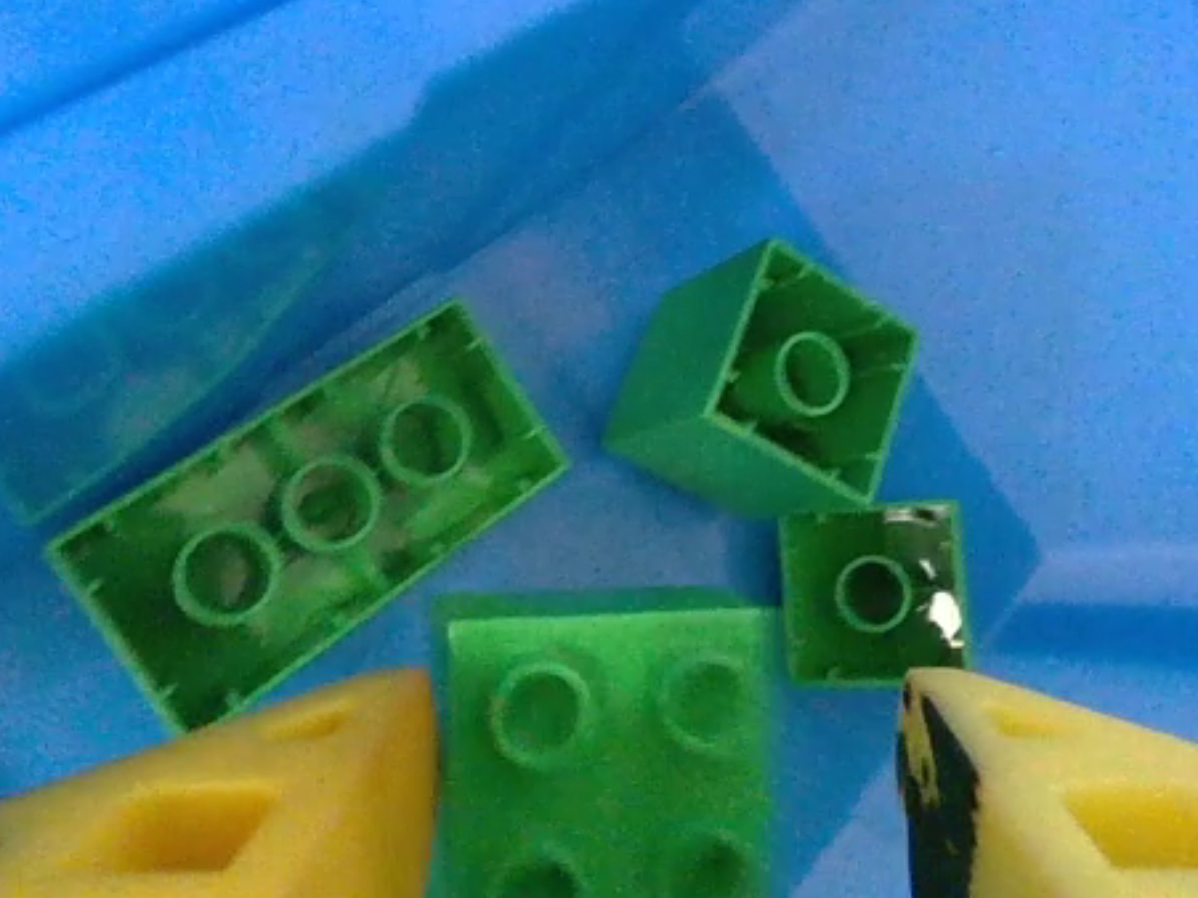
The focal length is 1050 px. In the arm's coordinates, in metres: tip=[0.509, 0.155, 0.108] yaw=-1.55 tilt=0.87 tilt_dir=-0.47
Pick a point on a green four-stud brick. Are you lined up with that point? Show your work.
Green four-stud brick: at (604, 795)
Where the gripper would land, going straight down: (668, 726)
Error right in the picture ≈ -0.004 m
Error up in the picture ≈ -0.006 m
Picture right, in the arm's axes = (cos(yaw), sin(yaw)) = (cos(-1.55), sin(-1.55)) = (0.021, -1.000)
Picture up, in the arm's axes = (-sin(yaw), cos(yaw)) = (1.000, 0.021)
Move = error right × picture right + error up × picture up = -0.004 × (0.021, -1.000) + (-0.006) × (1.000, 0.021) = (-0.006, 0.004) m
New position = tip + move = (0.509, 0.155) + (-0.006, 0.004) = (0.503, 0.159) m
Length of the move = √((-0.006)² + 0.004²) = 0.007 m
Lined up (within 0.02 m)? 0.007 < 0.02, so yes
